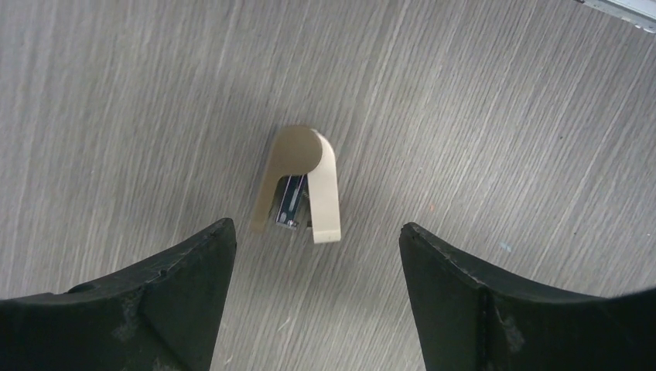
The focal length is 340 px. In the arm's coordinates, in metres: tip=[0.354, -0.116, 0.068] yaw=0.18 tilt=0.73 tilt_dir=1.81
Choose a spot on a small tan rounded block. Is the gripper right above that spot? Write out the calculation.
Small tan rounded block: at (302, 185)
Spot straight below the gripper: (321, 213)
Offset right in the picture ≈ -0.010 m
Offset up in the picture ≈ 0.015 m
Picture right, in the arm's axes = (cos(yaw), sin(yaw)) = (cos(0.18), sin(0.18)) = (0.984, 0.179)
Picture up, in the arm's axes = (-sin(yaw), cos(yaw)) = (-0.179, 0.984)
Move = offset right · picture right + offset up · picture up = -0.010 · (0.984, 0.179) + 0.015 · (-0.179, 0.984) = (-0.013, 0.013) m
New position = tip + move = (0.354, -0.116) + (-0.013, 0.013) = (0.341, -0.103) m
Distance to move = √((-0.013)² + 0.013²) = 0.018 m
Lined up (within 0.02 m)? 0.018 < 0.02, so yes
